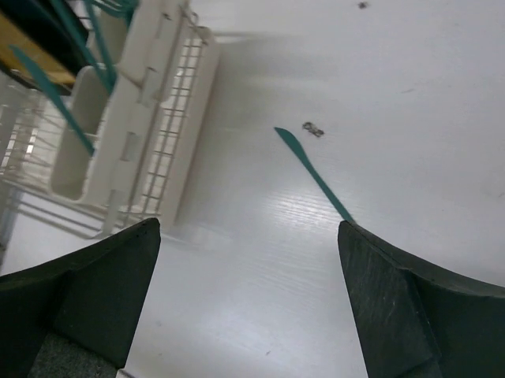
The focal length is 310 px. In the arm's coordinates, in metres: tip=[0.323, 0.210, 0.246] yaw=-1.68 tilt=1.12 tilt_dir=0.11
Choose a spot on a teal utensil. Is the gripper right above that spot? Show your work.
Teal utensil: pixel (289, 139)
Going straight down, the gripper lands at: (337, 240)
Offset right in the image ≈ -0.052 m
Offset up in the image ≈ 0.126 m
Image right, in the arm's axes = (cos(yaw), sin(yaw)) = (cos(-1.68), sin(-1.68)) = (-0.109, -0.994)
Image up, in the arm's axes = (-sin(yaw), cos(yaw)) = (0.994, -0.109)
Move = offset right · image right + offset up · image up = -0.052 · (-0.109, -0.994) + 0.126 · (0.994, -0.109) = (0.131, 0.038) m
New position = tip + move = (0.323, 0.210) + (0.131, 0.038) = (0.454, 0.248) m
Length of the move = √(0.131² + 0.038²) = 0.136 m
Lined up (within 0.02 m)? 0.136 ≥ 0.02, so no
